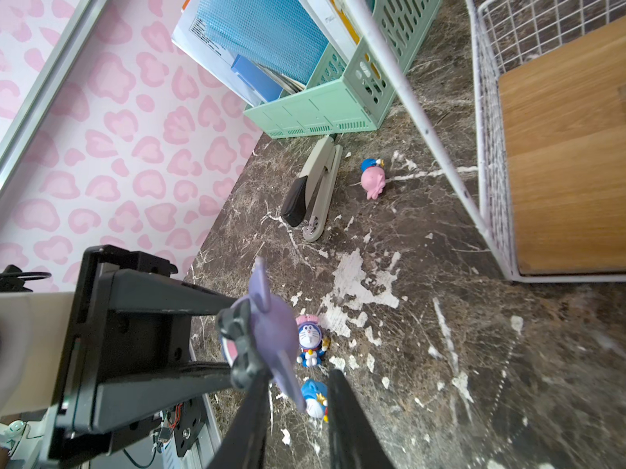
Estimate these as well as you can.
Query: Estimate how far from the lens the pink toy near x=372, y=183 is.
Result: Its depth is about 12.5 in.
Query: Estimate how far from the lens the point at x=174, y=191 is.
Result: Its depth is about 25.6 in.
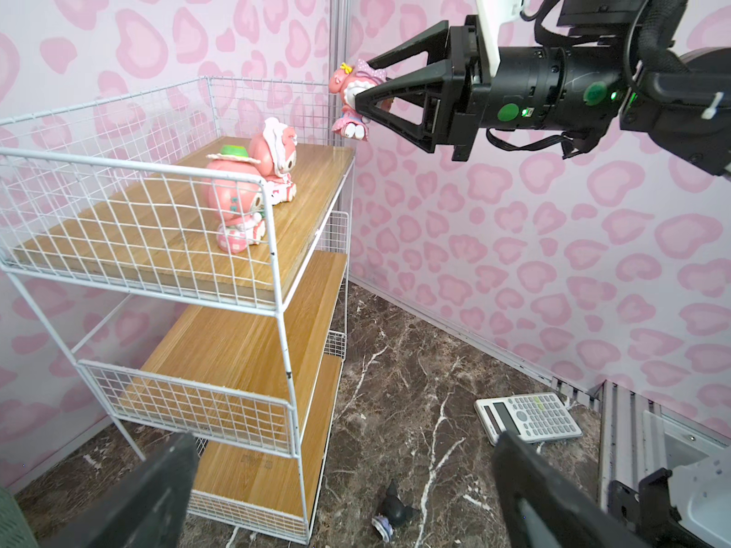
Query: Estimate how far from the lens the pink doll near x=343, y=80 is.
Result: Its depth is about 10.9 in.
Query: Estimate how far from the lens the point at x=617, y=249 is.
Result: Its depth is about 23.3 in.
